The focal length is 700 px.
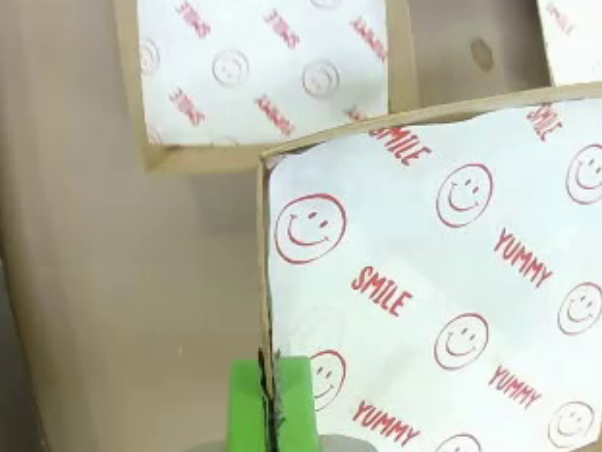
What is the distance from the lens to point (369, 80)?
1.105ft

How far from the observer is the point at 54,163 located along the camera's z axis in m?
0.349

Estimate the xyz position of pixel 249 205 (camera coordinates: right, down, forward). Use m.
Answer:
(-0.026, -0.010, 0.352)

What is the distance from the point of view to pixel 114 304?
0.362m

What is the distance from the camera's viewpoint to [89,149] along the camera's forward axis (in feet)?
1.139

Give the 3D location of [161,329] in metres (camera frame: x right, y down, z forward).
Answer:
(-0.074, 0.055, 0.364)

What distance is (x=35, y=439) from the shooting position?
376 mm

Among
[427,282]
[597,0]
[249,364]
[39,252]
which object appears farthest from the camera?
[39,252]

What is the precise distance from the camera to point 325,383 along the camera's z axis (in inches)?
7.21

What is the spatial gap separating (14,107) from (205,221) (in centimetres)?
11.9

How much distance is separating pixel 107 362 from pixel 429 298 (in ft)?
0.776

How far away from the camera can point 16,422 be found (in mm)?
373

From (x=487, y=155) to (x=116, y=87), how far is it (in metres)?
0.223

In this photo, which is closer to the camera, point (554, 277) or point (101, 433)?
point (554, 277)

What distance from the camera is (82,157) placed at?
34.8 centimetres

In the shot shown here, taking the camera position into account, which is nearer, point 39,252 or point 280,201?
point 280,201

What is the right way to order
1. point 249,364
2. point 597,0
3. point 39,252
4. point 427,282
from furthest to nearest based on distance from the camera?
point 39,252 → point 597,0 → point 427,282 → point 249,364

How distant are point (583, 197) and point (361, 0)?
0.177m

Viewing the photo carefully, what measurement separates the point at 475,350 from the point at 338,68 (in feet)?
0.597

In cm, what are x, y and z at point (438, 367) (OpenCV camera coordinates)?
(3.9, 4.1, 19.5)

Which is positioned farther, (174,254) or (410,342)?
(174,254)

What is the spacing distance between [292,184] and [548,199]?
7.9 centimetres

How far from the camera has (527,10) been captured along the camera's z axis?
330mm
